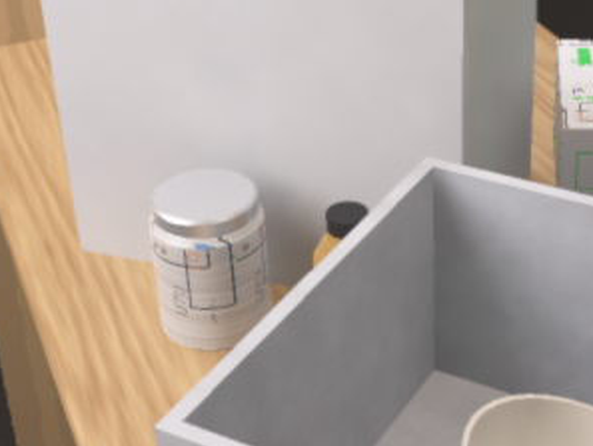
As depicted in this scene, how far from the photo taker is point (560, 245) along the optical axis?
86.3cm

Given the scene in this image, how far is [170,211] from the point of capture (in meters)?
0.97

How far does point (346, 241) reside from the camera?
2.681ft

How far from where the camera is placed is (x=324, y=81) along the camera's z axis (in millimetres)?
967

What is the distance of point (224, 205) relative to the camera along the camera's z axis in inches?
38.16
